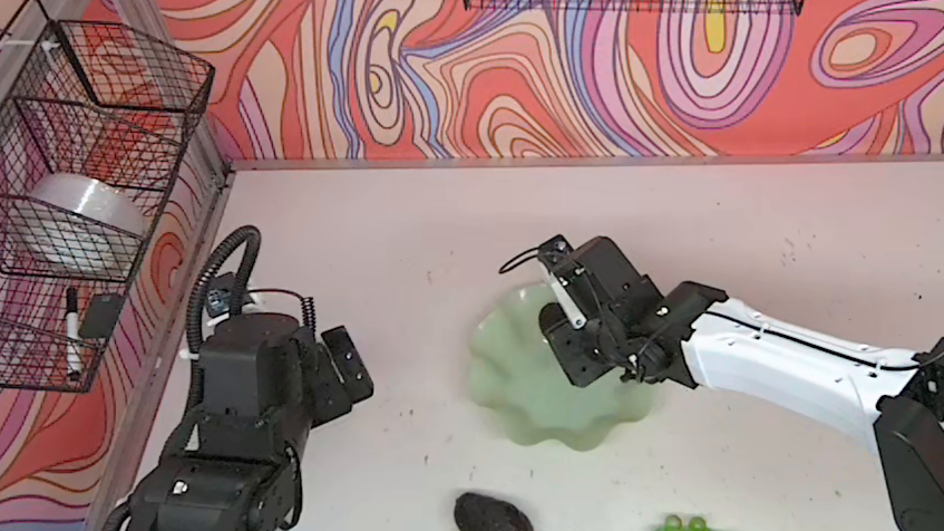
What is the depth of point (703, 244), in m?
1.134
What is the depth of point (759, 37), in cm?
112.8
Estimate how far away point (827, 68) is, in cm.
116.8
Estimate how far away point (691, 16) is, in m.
1.099
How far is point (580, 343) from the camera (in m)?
0.840
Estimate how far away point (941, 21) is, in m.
1.112
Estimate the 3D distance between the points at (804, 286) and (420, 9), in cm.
63.5
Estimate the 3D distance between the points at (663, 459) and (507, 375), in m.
0.209
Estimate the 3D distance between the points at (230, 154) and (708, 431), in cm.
82.7
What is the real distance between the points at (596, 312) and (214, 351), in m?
0.329
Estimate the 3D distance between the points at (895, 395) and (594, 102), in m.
0.765
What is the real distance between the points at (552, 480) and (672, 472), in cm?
13.7
